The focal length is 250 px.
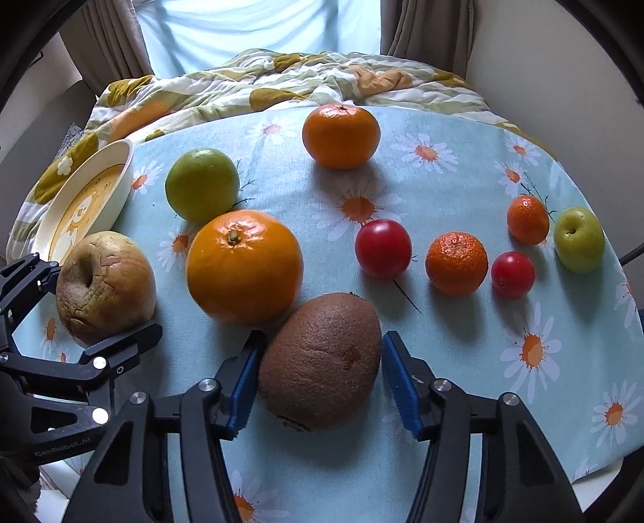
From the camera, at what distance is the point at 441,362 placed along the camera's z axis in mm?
117

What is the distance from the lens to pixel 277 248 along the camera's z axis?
10.3 cm

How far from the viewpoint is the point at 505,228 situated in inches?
5.96

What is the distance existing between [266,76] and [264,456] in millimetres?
1068

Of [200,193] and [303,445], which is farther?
[200,193]

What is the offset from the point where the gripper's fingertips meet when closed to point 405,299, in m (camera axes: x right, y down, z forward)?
(0.046, -0.023, 0.004)

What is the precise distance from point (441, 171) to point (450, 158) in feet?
0.087

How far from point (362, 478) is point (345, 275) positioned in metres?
0.114

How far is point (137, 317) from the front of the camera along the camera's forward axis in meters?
0.102

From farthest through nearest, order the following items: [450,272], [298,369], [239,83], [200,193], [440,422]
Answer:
[239,83]
[200,193]
[450,272]
[298,369]
[440,422]

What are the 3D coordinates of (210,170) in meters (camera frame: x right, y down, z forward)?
(-0.070, -0.066, 0.134)

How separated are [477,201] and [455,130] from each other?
11.1 cm

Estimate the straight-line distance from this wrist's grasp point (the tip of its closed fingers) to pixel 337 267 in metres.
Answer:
0.044

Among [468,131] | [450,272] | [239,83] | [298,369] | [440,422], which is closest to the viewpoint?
[440,422]

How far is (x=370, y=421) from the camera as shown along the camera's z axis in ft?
0.350

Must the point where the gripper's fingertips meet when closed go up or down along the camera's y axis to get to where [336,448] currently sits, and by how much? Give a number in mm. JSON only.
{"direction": "down", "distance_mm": 50}

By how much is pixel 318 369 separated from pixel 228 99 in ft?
2.405

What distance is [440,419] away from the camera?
61 millimetres

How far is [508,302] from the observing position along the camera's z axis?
127 mm

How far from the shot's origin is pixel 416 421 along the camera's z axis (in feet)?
0.213

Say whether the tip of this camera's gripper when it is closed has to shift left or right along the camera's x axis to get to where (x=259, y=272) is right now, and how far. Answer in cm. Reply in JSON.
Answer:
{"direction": "left", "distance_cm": 2.6}

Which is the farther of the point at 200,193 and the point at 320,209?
the point at 320,209

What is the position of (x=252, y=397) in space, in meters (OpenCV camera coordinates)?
(-0.028, 0.050, 0.088)

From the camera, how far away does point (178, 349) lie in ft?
0.412

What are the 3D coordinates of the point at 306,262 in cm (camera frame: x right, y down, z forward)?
(-1.0, -0.7, 14.6)

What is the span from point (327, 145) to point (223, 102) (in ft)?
2.016
